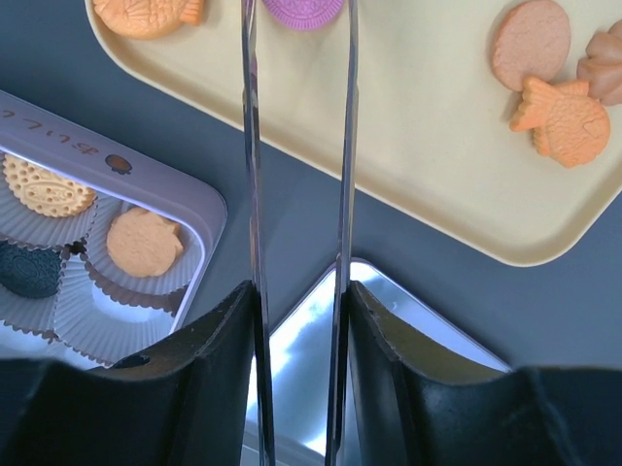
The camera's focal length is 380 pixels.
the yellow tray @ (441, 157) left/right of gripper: right
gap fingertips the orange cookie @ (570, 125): 17 centimetres
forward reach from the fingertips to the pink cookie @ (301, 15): 13 centimetres
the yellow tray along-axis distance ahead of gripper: 10 centimetres
